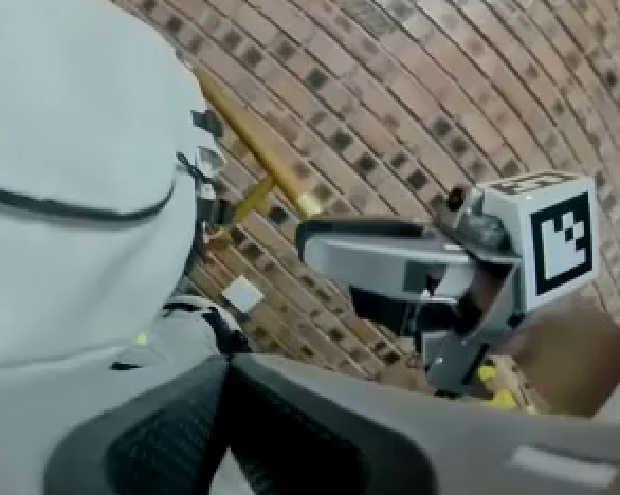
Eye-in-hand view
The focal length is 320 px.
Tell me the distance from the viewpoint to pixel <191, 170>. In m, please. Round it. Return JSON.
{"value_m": 0.32}
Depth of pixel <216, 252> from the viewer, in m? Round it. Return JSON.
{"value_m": 0.85}
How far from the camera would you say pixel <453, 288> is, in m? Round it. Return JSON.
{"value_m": 0.20}
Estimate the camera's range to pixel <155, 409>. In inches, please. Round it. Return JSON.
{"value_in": 3}
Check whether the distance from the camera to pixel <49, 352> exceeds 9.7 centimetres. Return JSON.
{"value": true}
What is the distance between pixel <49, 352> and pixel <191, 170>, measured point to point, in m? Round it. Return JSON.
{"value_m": 0.22}
